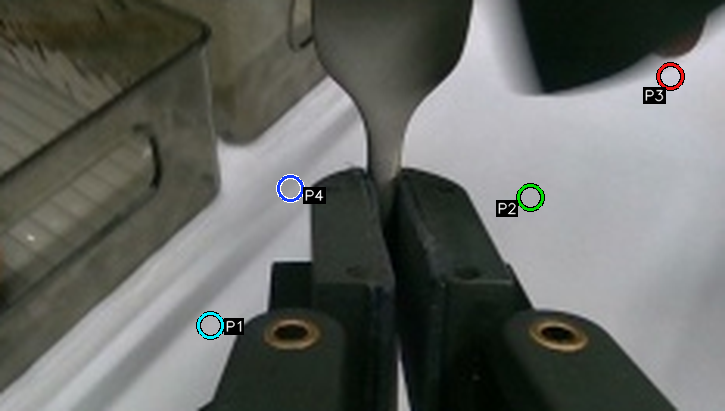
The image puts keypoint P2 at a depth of 28.7 centimetres.
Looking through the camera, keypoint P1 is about 23.5 centimetres away.
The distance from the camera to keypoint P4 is 28.0 centimetres.
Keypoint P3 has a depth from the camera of 34.9 centimetres.
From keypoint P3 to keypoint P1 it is 26.1 centimetres.
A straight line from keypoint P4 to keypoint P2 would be 10.0 centimetres long.
